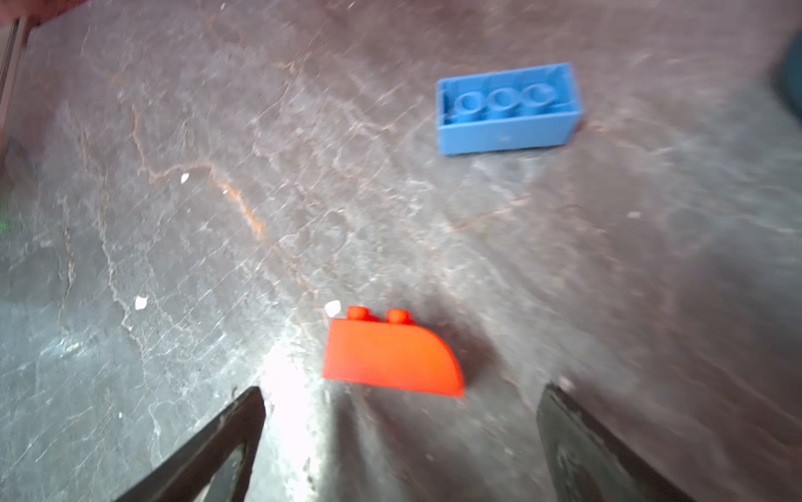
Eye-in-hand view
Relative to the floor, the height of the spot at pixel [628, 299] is 0 cm.
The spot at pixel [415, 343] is 3 cm above the floor.
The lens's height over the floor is 13 cm.
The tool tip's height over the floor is 3 cm.
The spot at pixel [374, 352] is 3 cm above the floor.
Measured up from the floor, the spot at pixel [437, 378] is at 3 cm.
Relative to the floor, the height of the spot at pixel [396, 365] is 3 cm.
